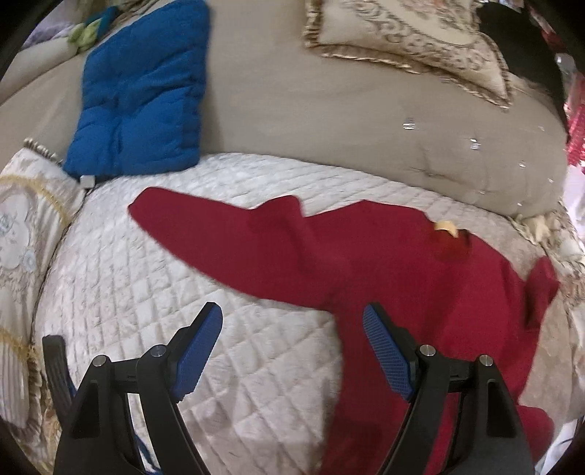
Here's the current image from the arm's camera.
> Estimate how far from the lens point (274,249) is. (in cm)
25.0 centimeters
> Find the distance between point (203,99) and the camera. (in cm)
41.7 centimeters
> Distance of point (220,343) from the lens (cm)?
20.5 centimeters
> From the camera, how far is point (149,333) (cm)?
20.1 centimeters
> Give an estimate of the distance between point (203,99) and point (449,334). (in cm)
63.0 centimeters
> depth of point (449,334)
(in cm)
19.2 centimeters
